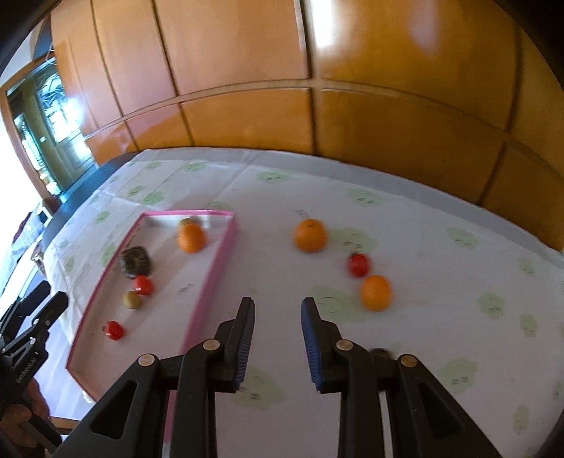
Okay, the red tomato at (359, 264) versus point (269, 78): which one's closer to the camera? The red tomato at (359, 264)
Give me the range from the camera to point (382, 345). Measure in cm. Around 18.8 cm
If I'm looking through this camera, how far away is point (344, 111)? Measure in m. Around 0.330 m
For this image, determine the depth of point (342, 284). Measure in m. Around 0.239 m
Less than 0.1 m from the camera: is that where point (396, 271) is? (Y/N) N
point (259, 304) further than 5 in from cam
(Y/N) Y
